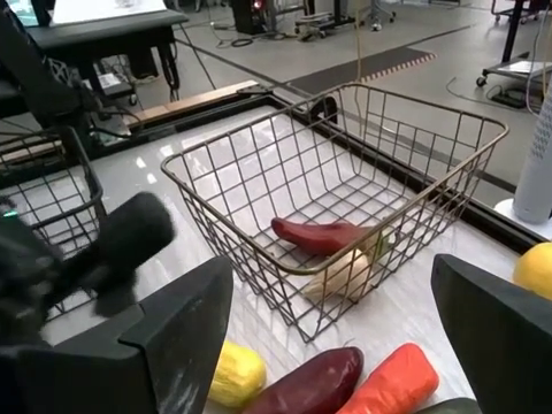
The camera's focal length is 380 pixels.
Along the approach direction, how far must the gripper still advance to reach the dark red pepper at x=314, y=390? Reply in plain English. 11.5 cm from the fingertips.
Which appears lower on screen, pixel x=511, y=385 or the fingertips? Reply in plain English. In the picture, pixel x=511, y=385 appears lower than the fingertips.
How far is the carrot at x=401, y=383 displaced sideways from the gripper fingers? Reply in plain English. That's 6.4 cm to the right.
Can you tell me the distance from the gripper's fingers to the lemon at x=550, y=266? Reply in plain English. Estimated at 30.5 cm.
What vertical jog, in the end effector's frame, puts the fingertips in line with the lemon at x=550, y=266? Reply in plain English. Move 10.6 cm down.
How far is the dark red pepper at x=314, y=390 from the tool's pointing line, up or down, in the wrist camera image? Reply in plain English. 16.6 cm down relative to the gripper axis.
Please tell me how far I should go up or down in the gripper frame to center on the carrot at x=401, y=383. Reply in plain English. 15.7 cm down in the wrist view.
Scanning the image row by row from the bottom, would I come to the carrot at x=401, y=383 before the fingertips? Yes.
